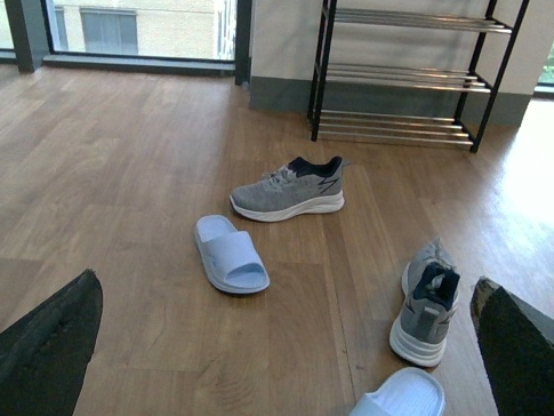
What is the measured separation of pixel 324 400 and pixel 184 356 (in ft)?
0.70

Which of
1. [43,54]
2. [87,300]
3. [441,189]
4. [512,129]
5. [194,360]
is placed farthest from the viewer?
[43,54]

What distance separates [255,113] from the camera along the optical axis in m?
1.51

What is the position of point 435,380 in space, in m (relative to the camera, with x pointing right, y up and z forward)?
(0.223, -0.242, 0.668)

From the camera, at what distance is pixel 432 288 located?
0.71m

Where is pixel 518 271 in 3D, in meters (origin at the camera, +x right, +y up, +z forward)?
(0.460, -0.120, 0.910)

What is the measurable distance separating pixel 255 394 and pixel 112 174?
710 millimetres

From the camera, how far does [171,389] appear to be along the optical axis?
0.63 meters

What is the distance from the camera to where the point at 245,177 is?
3.775ft

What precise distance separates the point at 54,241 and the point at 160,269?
23.8 centimetres

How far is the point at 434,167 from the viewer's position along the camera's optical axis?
1254 millimetres

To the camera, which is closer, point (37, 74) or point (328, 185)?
point (328, 185)

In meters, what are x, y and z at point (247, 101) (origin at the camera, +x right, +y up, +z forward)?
(-0.107, 0.383, 1.617)

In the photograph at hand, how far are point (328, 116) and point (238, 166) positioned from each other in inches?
17.84

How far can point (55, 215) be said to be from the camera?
960 millimetres

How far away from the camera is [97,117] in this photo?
1.43 meters

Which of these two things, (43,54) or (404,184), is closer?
(404,184)

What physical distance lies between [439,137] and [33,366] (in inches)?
57.07

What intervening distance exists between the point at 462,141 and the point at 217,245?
3.018ft

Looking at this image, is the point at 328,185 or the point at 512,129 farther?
the point at 512,129

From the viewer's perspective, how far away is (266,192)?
0.97 metres

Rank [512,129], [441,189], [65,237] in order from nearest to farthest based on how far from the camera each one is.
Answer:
[65,237]
[441,189]
[512,129]

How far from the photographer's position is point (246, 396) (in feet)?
2.09
